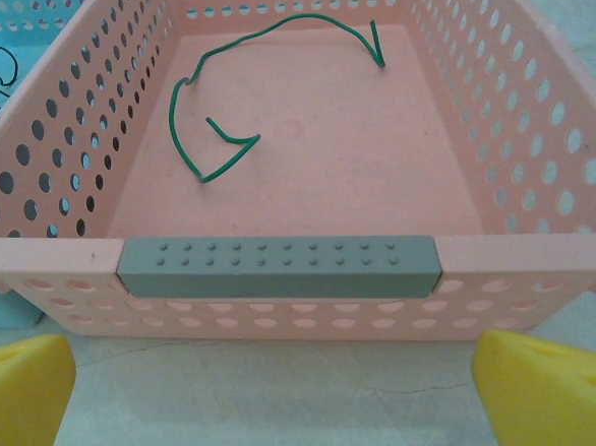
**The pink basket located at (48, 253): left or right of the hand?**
left

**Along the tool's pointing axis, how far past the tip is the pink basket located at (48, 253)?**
0.020 m

